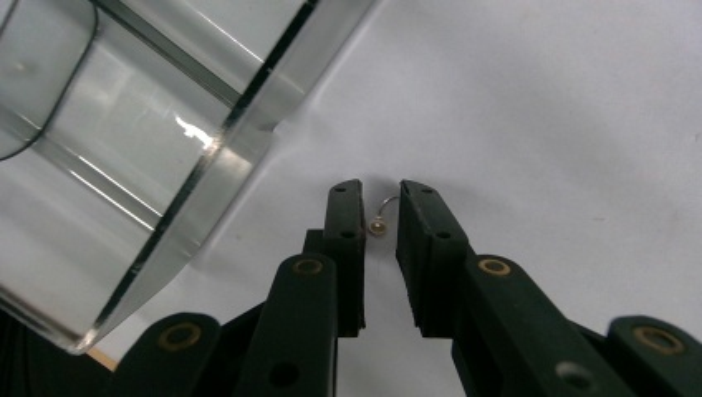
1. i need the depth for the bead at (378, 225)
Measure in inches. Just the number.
4
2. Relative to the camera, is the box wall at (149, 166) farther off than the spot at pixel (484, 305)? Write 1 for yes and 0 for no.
1
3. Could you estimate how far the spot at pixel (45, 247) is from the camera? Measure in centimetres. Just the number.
12
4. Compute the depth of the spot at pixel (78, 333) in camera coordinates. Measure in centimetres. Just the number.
13
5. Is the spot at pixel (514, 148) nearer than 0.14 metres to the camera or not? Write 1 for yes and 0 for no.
1
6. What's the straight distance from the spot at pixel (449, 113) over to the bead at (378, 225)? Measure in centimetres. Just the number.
4
